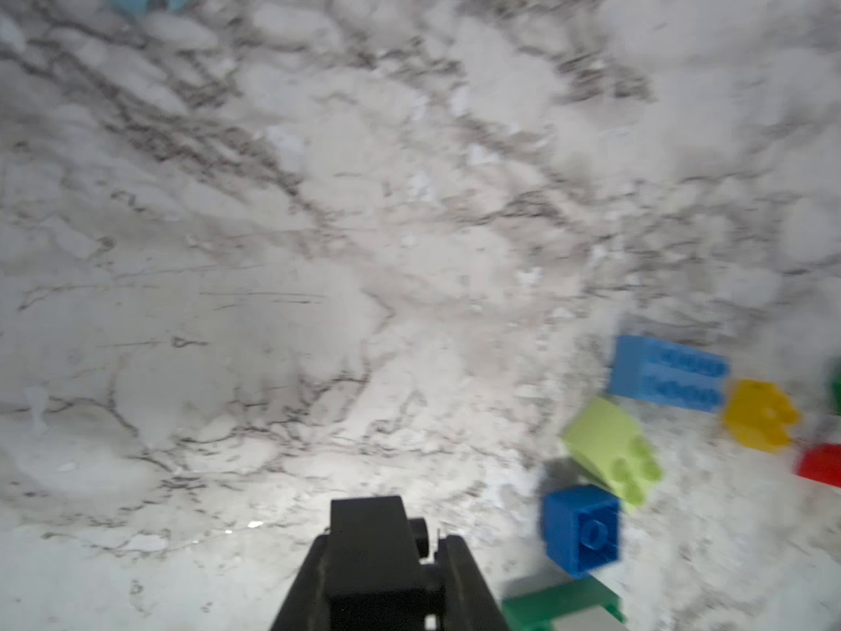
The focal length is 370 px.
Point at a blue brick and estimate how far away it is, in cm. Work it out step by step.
Position in the image: (662, 372)
Edges: (664, 404), (675, 344)
Apparent span = √((675 − 664)² + (404 − 344)²) = 61 px
True span ≈ 3.1 cm
Distance from the camera = focal length × true span ÷ apparent span = 370 × 3.1 ÷ 61 = 18.8 cm
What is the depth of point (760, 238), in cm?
25.3
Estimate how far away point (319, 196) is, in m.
0.153
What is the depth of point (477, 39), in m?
0.172
